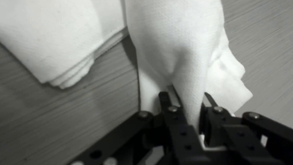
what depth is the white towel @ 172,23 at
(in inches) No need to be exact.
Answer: 5 inches
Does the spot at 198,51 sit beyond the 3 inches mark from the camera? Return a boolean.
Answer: true
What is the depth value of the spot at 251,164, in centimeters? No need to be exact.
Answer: 8 centimeters
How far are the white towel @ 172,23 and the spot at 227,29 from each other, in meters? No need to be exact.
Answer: 0.12 meters
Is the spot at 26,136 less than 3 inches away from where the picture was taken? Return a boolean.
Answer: false
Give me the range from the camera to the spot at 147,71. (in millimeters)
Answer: 166 millimeters
